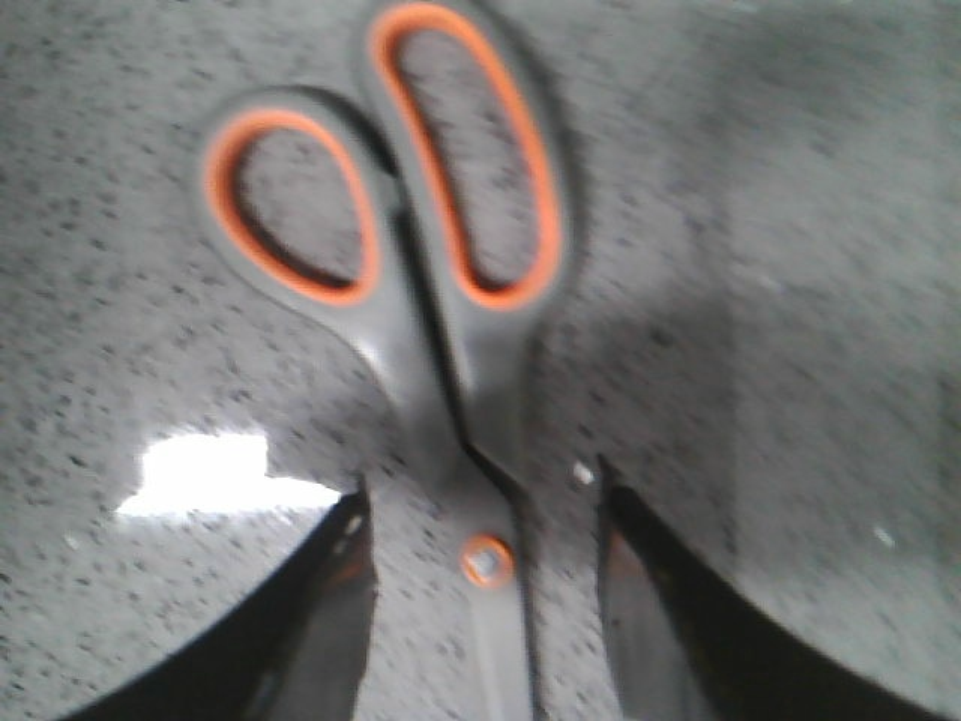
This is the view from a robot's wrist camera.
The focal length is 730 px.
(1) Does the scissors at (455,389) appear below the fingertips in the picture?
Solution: No.
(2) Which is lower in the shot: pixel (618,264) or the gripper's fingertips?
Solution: The gripper's fingertips are lower in the shot.
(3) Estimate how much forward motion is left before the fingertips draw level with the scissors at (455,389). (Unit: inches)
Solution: About 1.7 inches, forward only.
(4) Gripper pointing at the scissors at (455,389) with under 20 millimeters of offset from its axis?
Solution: Yes.
